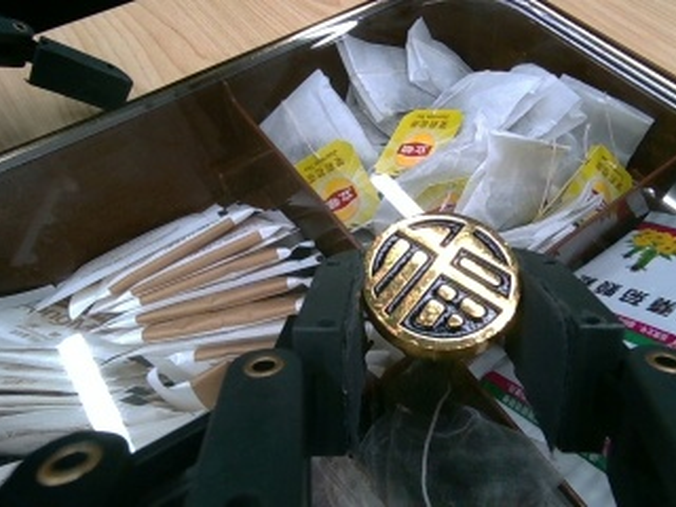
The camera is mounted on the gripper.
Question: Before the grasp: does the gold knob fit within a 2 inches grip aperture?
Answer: yes

